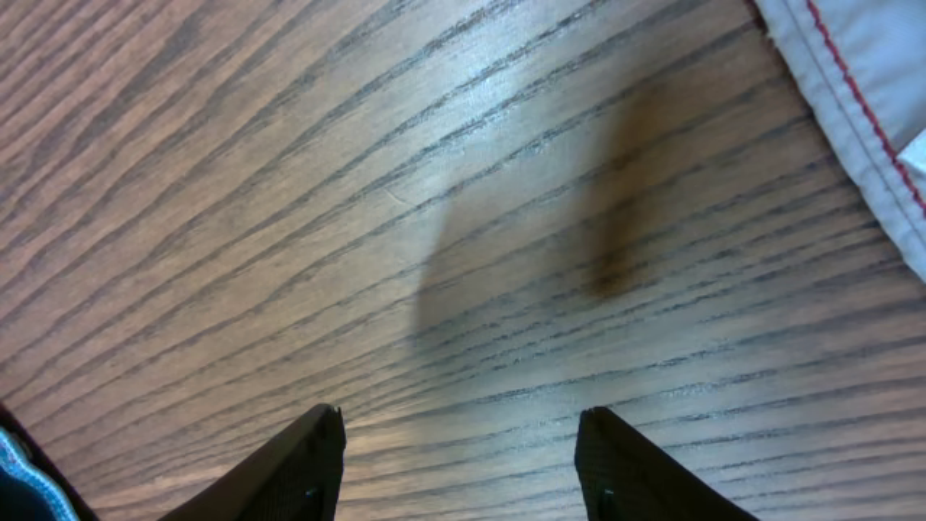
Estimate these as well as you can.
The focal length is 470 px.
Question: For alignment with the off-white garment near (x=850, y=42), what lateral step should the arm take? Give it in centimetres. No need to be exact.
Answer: 7 to the right

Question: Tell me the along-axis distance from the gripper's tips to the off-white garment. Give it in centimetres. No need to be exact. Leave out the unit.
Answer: 2

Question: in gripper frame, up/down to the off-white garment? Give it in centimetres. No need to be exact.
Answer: 7 up

